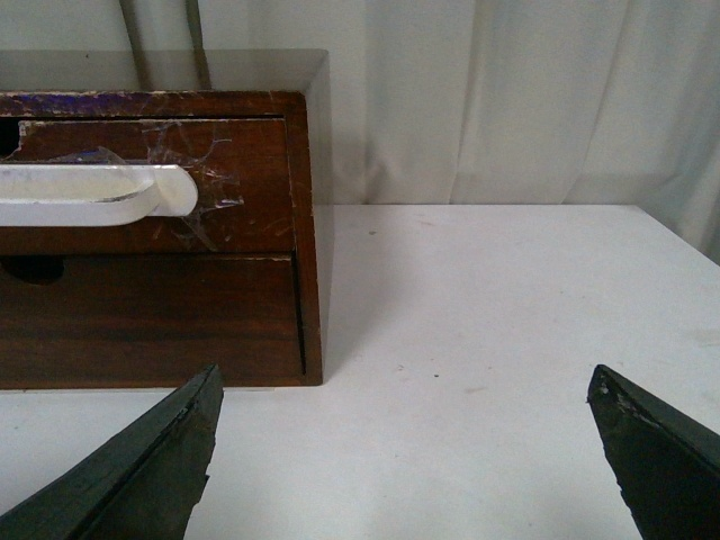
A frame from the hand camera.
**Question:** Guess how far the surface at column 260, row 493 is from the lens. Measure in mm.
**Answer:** The depth is 273mm.

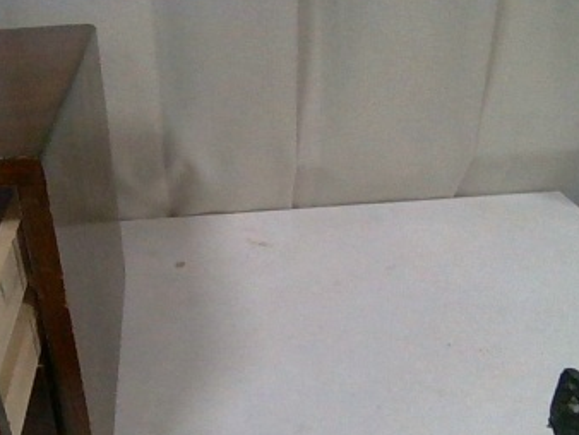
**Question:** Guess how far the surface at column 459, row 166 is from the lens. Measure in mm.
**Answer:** The depth is 694mm.

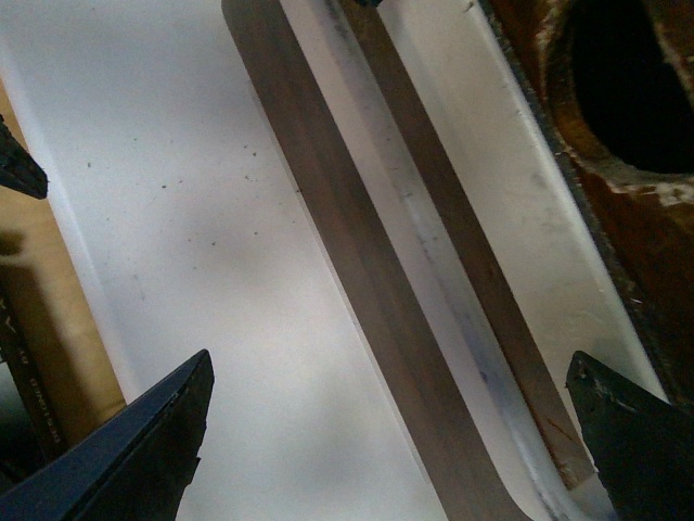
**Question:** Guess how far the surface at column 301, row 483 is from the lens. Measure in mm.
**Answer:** The depth is 234mm.

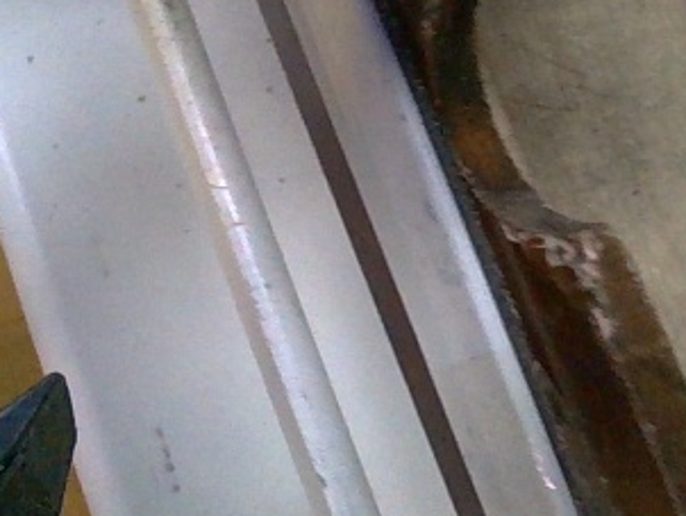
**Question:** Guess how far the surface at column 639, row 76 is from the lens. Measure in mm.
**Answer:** The depth is 219mm.

